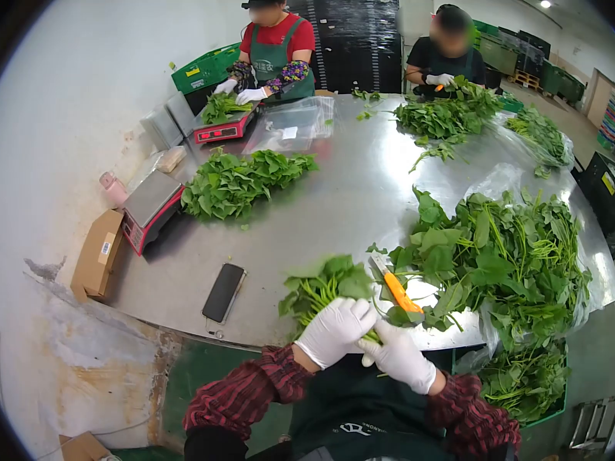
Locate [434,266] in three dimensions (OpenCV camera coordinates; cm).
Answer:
(30.0, 8.4, 49.5)

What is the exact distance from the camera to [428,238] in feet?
1.60

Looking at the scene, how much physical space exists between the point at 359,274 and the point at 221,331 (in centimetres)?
37.9

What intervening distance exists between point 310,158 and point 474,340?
766 millimetres

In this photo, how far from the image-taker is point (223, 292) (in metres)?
0.58

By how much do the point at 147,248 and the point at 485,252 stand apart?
111.6cm

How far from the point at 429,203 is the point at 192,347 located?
5.188 ft

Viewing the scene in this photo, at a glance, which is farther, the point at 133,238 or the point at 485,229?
the point at 133,238

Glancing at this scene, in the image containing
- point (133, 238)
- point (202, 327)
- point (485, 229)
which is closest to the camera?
point (485, 229)

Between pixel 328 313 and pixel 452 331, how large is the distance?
0.35 meters

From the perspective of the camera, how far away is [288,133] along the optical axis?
0.99 metres

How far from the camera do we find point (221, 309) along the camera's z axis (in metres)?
0.56

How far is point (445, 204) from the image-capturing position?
0.64m

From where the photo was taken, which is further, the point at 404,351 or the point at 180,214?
the point at 180,214

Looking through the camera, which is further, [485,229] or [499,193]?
[499,193]

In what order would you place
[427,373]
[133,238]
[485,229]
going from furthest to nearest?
[133,238]
[485,229]
[427,373]

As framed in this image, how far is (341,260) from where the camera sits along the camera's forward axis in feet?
1.30

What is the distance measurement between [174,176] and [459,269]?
1.27 meters

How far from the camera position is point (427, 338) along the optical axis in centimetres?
44.2

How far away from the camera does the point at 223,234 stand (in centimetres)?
72.8

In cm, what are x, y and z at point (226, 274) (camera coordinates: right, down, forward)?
(-22.4, 11.7, 61.4)

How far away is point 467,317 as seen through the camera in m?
0.44

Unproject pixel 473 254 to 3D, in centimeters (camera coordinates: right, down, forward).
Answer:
(39.6, 5.3, 46.3)
